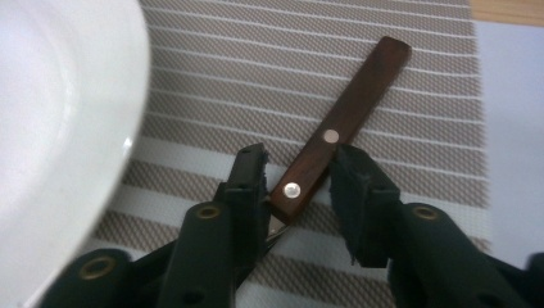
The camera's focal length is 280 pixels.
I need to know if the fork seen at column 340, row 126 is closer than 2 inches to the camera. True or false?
false
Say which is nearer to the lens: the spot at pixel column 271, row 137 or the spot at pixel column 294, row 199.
the spot at pixel column 294, row 199
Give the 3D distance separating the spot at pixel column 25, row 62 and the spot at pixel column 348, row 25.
6.2 inches
